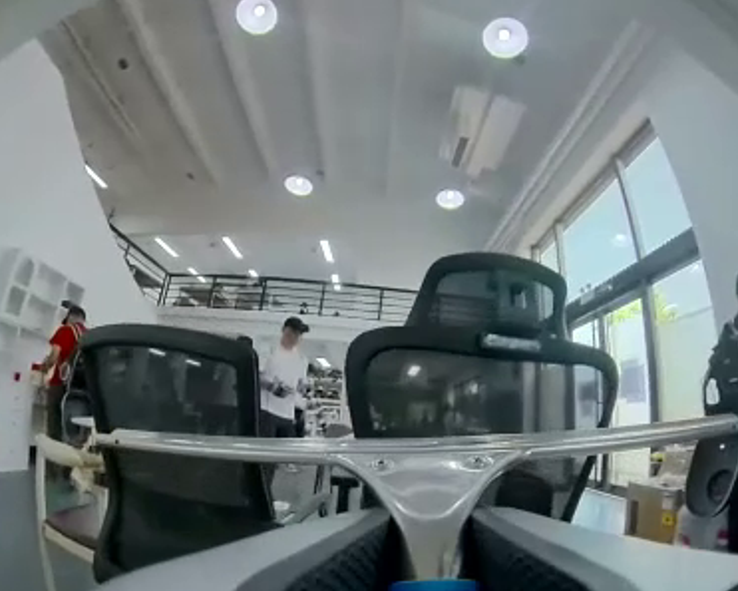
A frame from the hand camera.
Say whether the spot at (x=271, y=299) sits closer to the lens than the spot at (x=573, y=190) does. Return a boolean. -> false
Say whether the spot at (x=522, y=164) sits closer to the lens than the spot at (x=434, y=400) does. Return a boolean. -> false
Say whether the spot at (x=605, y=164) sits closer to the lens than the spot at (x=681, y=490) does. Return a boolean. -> false
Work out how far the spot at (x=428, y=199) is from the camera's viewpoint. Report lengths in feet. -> 20.2
